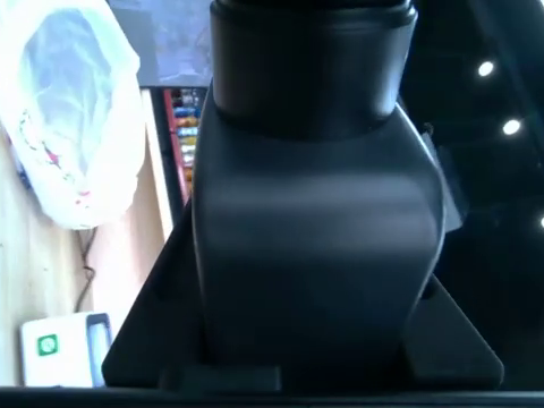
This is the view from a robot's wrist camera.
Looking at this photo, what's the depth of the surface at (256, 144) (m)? 0.061
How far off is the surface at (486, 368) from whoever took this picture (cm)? 6.8
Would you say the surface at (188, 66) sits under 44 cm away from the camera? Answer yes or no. No
